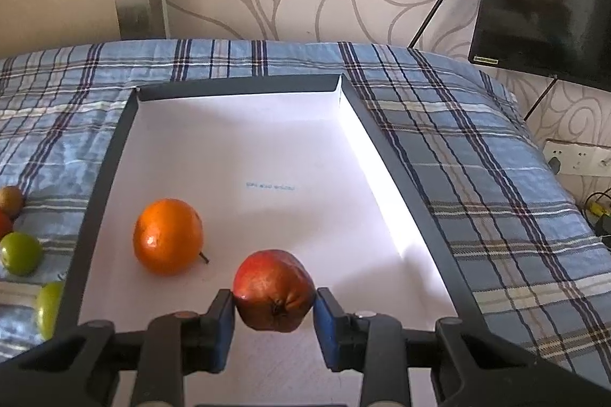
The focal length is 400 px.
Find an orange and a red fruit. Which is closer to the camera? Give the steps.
Orange: pixel (168, 237), depth ≈ 18.9 cm
Red fruit: pixel (274, 291), depth ≈ 13.5 cm
Comparison: 13.5 < 18.9
Closer to the camera: red fruit
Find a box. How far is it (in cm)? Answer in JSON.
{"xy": [236, 85], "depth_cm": 31.0}
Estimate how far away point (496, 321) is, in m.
0.187
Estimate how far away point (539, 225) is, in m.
0.244
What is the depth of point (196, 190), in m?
0.262
